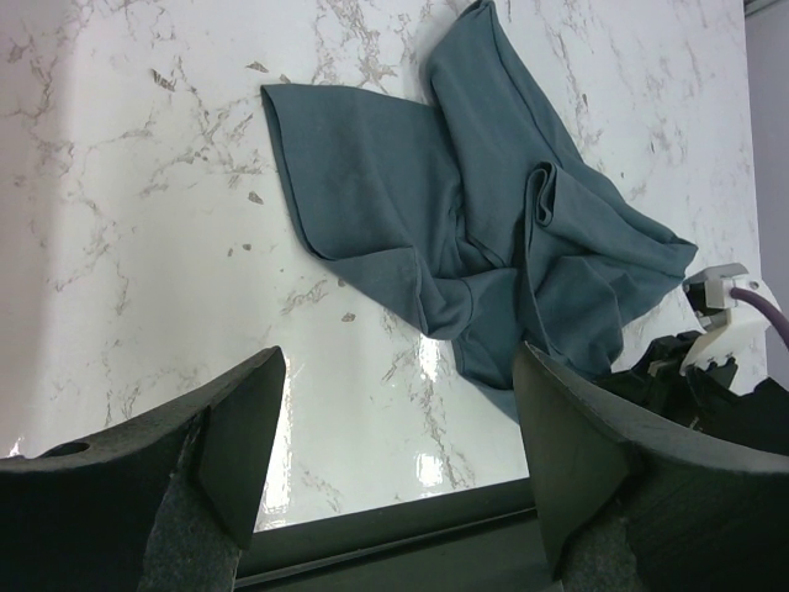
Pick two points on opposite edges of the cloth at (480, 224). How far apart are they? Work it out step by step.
Physical span ≈ 30.6 cm
Opposite edges: (372, 93), (603, 372)
Apparent span = √((603 - 372)² + (372 - 93)²) = 362 px
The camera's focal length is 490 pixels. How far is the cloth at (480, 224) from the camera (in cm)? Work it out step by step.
Distance from the camera = focal length × physical span / apparent span = 490 × 30.6 / 362 = 41.4 cm
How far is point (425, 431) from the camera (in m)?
0.38
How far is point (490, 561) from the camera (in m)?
0.40
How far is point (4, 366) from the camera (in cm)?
24.5
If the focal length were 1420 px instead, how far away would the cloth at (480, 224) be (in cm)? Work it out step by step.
Distance from the camera = focal length × physical span / apparent span = 1420 × 30.6 / 362 = 120.0 cm
